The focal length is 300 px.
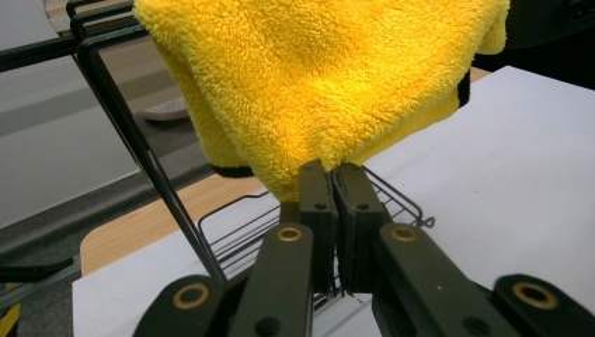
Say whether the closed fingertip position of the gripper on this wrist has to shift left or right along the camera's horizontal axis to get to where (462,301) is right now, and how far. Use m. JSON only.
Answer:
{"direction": "right", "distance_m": 0.016}

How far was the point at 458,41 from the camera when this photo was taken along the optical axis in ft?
0.350

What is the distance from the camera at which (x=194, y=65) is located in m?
0.087

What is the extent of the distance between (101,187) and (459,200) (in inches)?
54.71

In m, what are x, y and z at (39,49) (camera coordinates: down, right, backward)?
(-0.290, -0.630, -0.740)

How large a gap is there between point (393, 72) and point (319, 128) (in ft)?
0.110

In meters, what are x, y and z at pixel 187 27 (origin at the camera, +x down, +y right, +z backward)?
(-0.039, -0.030, -0.084)

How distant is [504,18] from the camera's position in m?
0.133

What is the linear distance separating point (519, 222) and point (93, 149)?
1.378m

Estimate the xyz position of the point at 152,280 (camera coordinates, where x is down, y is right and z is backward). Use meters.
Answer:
(0.120, -0.155, -0.324)

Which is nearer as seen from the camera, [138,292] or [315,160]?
[315,160]

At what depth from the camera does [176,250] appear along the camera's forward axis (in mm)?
351

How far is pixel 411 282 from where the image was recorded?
0.054 metres

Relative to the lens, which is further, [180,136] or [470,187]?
[180,136]

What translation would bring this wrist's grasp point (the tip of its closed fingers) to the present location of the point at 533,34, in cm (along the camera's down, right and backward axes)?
(-6.5, 9.4, -2.0)

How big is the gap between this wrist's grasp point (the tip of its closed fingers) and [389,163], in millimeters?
339

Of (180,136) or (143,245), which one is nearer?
(143,245)

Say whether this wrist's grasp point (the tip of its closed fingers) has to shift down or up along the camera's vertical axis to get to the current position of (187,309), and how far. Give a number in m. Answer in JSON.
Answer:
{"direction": "down", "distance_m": 0.018}

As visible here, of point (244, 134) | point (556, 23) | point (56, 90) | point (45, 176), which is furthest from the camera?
point (45, 176)

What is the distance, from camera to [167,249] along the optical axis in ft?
1.159

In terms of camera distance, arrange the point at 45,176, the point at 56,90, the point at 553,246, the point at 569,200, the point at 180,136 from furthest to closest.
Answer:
the point at 180,136 > the point at 45,176 > the point at 56,90 > the point at 569,200 > the point at 553,246

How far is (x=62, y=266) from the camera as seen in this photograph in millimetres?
1134

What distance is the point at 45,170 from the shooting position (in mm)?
1146

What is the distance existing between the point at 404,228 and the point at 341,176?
0.031 m

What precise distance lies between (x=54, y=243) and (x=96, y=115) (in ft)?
1.817

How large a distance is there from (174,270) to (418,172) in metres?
0.326

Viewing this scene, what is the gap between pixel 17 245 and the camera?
3.973 feet
